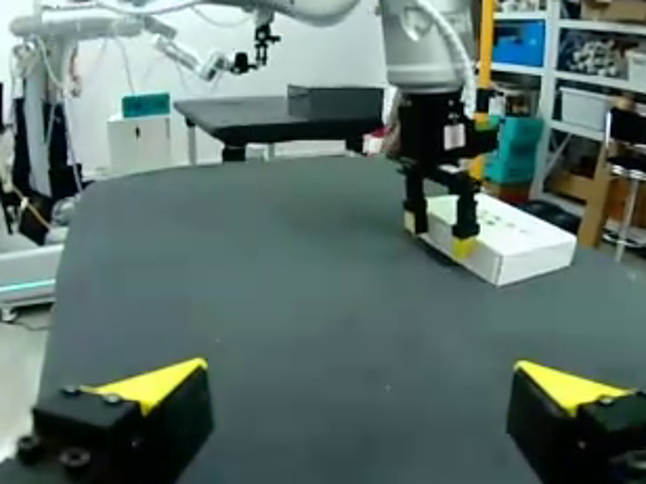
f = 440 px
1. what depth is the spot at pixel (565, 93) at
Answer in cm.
250.2cm
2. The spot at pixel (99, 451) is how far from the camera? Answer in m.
0.068m
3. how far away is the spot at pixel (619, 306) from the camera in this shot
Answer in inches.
16.9in
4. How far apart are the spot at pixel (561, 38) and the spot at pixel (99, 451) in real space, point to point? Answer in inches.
125.7in
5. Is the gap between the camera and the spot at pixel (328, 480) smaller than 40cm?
yes
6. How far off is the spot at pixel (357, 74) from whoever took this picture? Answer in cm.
365.2cm
